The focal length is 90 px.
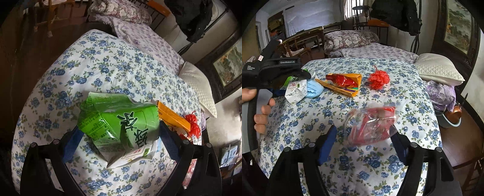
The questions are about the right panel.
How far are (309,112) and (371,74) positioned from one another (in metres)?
0.157

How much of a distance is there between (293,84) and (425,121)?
29.4 cm

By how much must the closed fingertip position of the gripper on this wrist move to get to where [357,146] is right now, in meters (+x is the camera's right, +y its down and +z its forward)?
(-0.010, 0.030, 0.001)

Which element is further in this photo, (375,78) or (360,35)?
(360,35)

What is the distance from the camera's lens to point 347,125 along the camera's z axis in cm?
15.6

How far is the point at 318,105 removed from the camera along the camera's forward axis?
0.188 meters

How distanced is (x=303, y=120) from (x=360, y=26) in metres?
2.058

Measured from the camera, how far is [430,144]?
12.1 centimetres

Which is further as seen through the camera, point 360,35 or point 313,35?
point 313,35

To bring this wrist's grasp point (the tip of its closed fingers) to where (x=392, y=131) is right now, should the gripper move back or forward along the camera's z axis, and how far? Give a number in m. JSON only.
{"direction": "back", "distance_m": 0.033}

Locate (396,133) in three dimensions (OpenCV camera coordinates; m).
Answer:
(0.036, 0.033, 0.092)

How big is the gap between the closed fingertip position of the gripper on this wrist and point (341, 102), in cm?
8.7

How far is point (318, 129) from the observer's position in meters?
0.149

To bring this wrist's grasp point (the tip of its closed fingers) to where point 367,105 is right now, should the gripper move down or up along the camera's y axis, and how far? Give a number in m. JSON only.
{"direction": "up", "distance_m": 0.031}

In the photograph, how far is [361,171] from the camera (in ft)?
0.343

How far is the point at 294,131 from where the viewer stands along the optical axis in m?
0.142

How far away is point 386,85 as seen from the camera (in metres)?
0.230

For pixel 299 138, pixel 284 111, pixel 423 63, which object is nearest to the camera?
pixel 299 138

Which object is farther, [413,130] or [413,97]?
[413,97]

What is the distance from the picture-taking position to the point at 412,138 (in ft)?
0.435

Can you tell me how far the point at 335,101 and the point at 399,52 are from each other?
3.602ft

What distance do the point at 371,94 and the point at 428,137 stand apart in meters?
0.148

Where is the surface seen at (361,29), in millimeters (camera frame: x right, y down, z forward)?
(-47, -1634, 1590)

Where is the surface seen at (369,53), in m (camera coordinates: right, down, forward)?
(0.063, -0.542, 0.924)

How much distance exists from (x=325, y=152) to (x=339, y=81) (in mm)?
129

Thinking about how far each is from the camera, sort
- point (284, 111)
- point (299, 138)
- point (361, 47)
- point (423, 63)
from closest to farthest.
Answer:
point (299, 138) → point (284, 111) → point (423, 63) → point (361, 47)

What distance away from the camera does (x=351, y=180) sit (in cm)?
9.5
